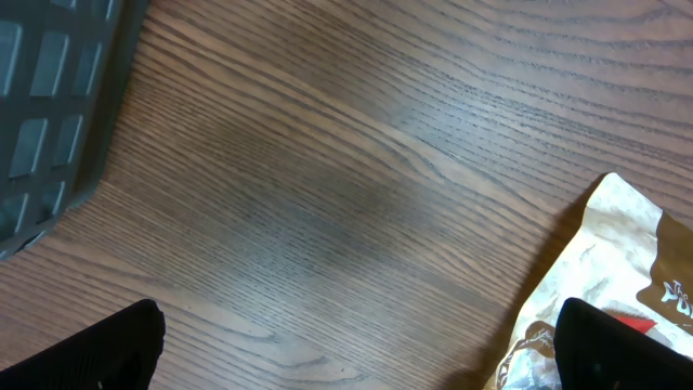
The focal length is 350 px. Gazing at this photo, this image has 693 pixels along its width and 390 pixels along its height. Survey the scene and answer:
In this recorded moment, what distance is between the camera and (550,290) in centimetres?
20.3

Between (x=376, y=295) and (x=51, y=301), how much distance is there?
22.9cm

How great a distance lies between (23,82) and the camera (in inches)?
5.31

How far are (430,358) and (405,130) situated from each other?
0.156 metres

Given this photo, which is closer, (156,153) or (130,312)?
(130,312)

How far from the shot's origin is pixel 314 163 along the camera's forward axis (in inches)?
8.34

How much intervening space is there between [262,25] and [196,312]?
191 mm

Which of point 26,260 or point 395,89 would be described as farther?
point 26,260

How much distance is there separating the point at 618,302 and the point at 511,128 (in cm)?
11.3

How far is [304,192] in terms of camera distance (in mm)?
217

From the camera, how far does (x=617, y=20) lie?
0.186 meters

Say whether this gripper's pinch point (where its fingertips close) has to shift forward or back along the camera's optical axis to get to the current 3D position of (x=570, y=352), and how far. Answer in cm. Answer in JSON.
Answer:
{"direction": "back", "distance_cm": 2.0}

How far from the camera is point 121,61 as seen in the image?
0.634ft

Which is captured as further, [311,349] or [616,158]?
[311,349]

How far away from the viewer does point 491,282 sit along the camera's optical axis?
225mm

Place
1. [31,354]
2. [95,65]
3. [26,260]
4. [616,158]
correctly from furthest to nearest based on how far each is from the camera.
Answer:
[31,354] > [26,260] > [616,158] > [95,65]

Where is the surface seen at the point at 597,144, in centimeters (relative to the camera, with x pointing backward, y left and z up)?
(-20.2, -14.4, 3.0)

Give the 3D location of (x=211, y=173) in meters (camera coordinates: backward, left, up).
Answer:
(-0.216, 0.084, 0.014)

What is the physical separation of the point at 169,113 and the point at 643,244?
0.930ft

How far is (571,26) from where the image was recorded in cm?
18.8

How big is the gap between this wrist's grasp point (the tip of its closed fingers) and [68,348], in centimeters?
6.1

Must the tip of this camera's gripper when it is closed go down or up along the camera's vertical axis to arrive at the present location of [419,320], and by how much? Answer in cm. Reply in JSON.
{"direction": "down", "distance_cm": 4.9}

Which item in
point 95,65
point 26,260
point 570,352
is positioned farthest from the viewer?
point 26,260

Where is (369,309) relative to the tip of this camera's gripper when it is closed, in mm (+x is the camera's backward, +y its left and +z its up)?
(-139, -15, -42)

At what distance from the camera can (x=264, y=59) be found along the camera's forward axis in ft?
0.652

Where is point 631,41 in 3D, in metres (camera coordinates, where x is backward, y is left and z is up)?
(-0.188, -0.153, 0.083)

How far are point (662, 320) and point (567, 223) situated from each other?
0.068m
